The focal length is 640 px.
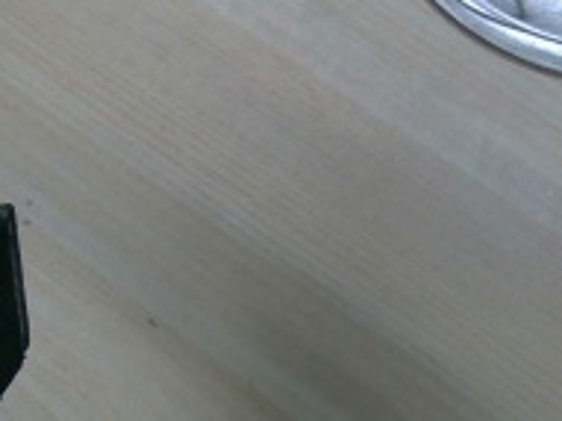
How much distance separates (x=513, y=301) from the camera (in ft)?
0.57

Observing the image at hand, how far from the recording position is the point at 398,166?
0.18m

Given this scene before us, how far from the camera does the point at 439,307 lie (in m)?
0.17

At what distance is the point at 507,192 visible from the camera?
0.18 metres

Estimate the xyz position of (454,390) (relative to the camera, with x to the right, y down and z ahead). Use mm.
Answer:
(45, 47, 169)

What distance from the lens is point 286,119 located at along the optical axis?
183 millimetres

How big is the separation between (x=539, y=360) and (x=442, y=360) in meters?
0.03

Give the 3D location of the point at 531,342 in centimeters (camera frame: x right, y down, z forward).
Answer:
(6.6, 3.5, 17.2)

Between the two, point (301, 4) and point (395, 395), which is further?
point (301, 4)

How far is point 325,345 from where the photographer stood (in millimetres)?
171

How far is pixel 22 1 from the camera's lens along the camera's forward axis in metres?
0.19

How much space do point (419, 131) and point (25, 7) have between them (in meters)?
0.12

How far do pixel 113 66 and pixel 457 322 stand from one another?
0.398 feet

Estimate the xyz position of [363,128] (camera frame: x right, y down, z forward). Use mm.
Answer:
(23, -24, 183)

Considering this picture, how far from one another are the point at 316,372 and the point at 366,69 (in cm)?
8.7

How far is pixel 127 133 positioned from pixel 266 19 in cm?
5.3

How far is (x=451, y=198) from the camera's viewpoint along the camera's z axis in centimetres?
17.9

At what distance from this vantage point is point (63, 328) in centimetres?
17.1

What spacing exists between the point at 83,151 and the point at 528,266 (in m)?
0.13
